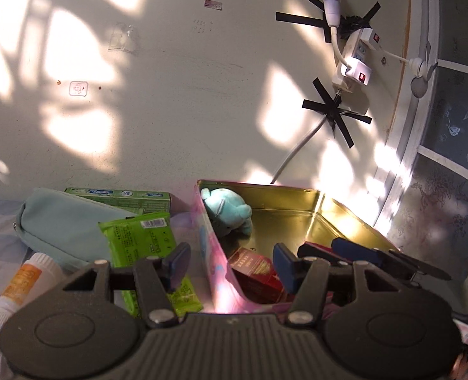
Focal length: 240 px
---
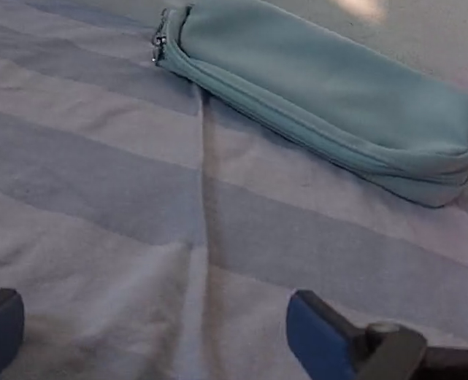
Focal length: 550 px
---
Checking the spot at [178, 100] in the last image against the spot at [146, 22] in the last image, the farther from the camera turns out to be the spot at [146, 22] in the last image.
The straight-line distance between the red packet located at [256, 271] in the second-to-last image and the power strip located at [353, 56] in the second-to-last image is 447 mm.
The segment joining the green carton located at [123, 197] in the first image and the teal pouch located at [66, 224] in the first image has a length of 127 mm.
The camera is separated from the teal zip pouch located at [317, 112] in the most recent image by 323 mm.
